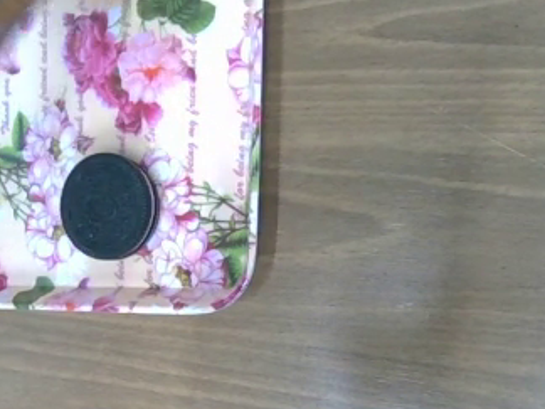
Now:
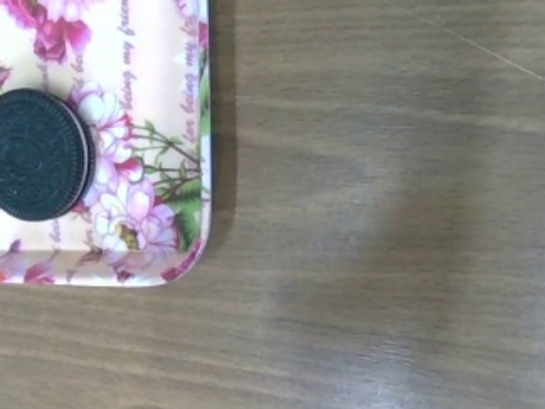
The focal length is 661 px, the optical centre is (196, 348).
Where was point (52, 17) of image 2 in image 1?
[133, 99]
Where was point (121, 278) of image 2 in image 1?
[177, 307]
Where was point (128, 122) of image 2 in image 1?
[189, 182]
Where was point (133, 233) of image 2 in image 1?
[187, 273]
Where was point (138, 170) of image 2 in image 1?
[195, 221]
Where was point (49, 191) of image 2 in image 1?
[120, 234]
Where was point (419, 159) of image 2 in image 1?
[427, 216]
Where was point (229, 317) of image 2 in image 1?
[265, 345]
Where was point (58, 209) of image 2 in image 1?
[125, 250]
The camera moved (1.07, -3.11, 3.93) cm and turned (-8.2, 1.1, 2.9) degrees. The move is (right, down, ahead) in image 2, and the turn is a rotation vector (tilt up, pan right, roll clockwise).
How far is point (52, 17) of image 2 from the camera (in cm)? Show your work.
Same point in image 1: (133, 99)
Lens distortion: small
Corrected for the turn = (133, 99) rotated by (8.2, -1.1, -2.9) degrees = (100, -12)
Shift in x = 100 - 52 = 48 px
Pixels from centre = 100 - 196 = -96 px
Depth = (focal length · move right - pixels from centre · move ahead) / shift = (661 · 1.07 - (-96) · 3.93) / 48 = (707.27 - (-377.28)) / 48 = 1084.55 / 48 = 22.6 cm
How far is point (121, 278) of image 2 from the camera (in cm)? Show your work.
Same point in image 1: (177, 307)
Lens distortion: small
Corrected for the turn = (177, 307) rotated by (8.2, -1.1, -2.9) degrees = (159, 212)
Shift in y = 212 - 278 = -66 px
Pixels from centre = 212 - 348 = -136 px
Depth = (focal length · move down - pixels from centre · move ahead) / shift = (661 · (-3.11) - (-136) · 3.93) / (-66) = (-2055.71 - (-534.48)) / (-66) = -1521.23 / (-66) = 23.0 cm
